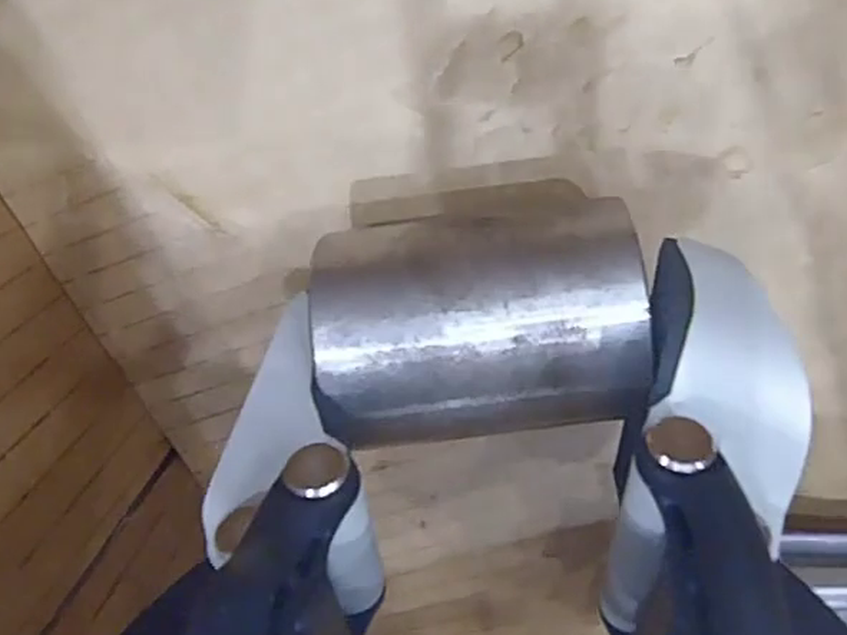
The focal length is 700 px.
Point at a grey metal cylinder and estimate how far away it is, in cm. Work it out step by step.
Pixel: (440, 326)
Edges: (311, 343), (648, 303)
Apparent span = √((648 - 311)² + (343 - 303)²) = 339 px
True span ≈ 4.9 cm
Distance = focal length × true span / apparent span = 700 × 4.9 / 339 = 10.1 cm
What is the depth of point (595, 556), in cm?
17.7
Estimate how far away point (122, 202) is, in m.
0.14
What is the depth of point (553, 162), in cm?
13.4
